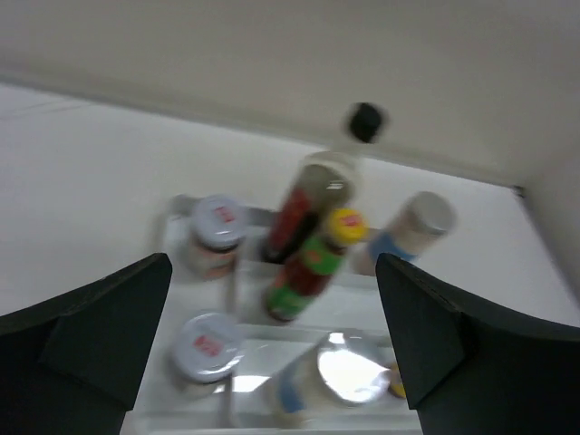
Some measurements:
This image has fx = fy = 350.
the depth at the surface at [427, 384]?
3.9 in.

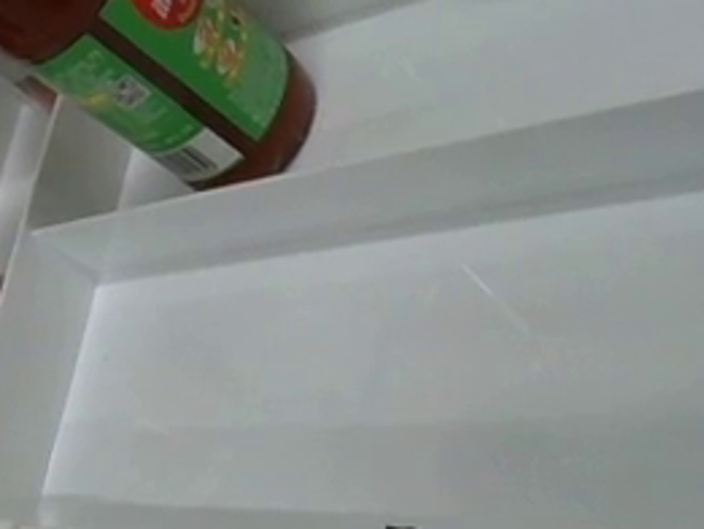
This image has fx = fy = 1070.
the depth at the surface at [219, 392]?
12.4 in.

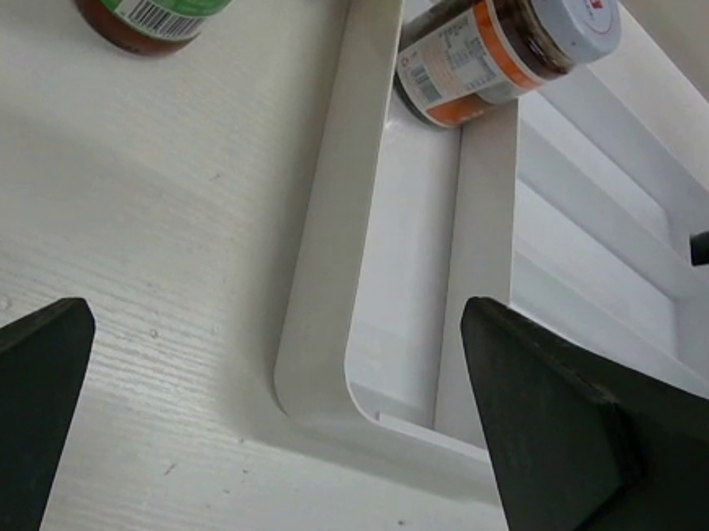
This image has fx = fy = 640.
the depth at the surface at [23, 113]?
7.9 in.

